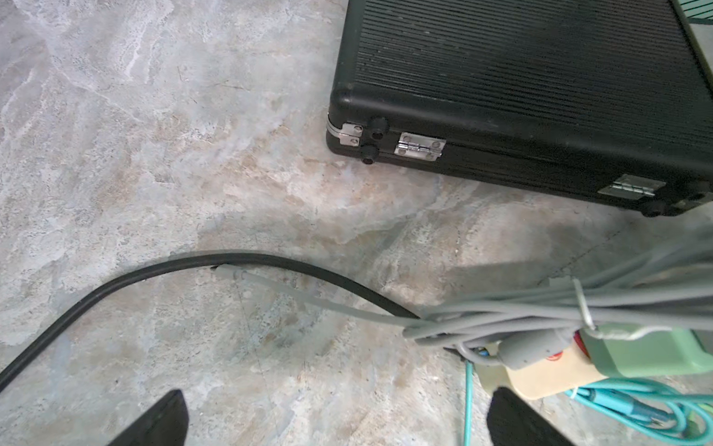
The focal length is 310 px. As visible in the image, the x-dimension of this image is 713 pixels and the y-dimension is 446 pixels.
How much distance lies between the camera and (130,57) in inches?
10.60

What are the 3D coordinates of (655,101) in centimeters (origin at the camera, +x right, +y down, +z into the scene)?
(22.0, -8.4, 24.3)

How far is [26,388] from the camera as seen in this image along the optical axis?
16.8cm

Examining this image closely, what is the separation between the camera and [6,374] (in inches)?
6.48

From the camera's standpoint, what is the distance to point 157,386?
0.18 m

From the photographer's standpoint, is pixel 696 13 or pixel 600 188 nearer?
pixel 600 188

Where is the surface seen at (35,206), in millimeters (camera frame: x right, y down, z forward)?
(-230, -11, 207)

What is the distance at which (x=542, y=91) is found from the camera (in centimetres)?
22.9

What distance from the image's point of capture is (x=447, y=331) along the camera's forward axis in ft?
0.49

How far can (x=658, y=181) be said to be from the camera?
233 millimetres

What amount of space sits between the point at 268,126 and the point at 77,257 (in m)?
0.16

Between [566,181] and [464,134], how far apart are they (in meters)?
0.09

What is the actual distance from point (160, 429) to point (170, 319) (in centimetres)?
13.6

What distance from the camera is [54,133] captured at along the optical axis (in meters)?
0.23

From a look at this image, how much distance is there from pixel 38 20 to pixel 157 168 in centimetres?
20.2

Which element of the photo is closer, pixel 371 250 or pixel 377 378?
pixel 377 378

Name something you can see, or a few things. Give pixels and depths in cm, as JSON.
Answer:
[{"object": "black case", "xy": [524, 64], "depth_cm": 23.8}]

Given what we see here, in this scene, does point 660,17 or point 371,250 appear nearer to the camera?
point 371,250
